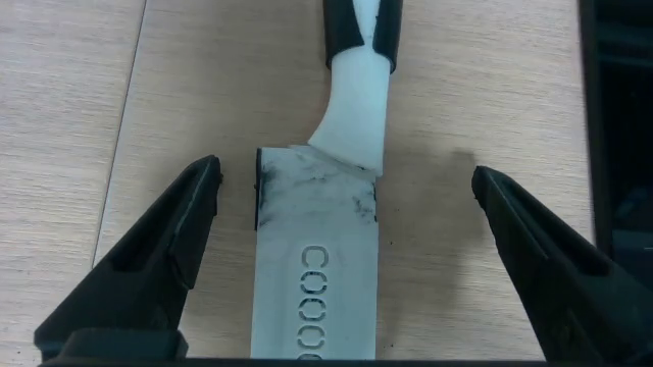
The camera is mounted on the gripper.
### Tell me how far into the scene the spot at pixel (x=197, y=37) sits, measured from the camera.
13.9 centimetres.

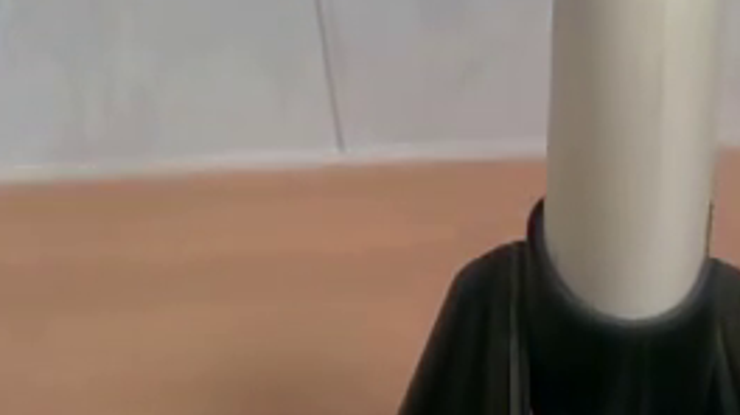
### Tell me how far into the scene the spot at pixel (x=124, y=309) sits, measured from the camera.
52.5 centimetres.

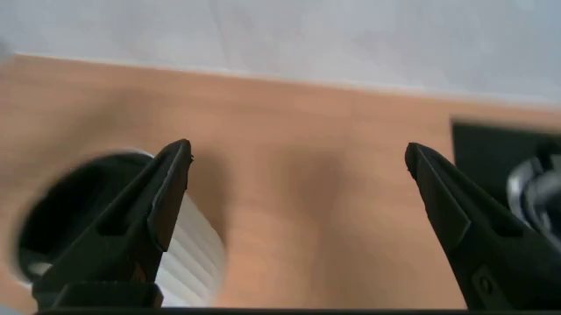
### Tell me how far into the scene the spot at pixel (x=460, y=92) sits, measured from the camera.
55.7 centimetres.

